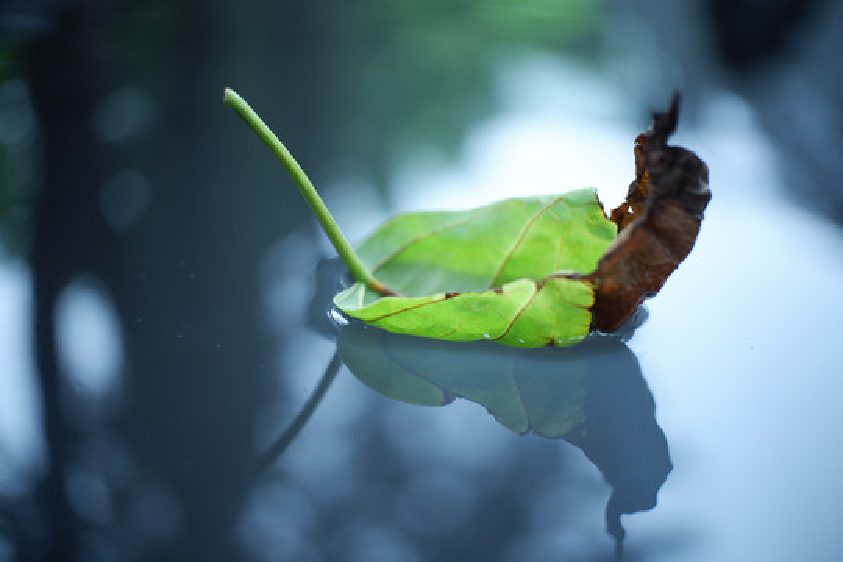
the floating leaf seen at (520, 255) depth (from camera) = 27 cm
physical length of the green stem seen at (306, 192) = 6 cm
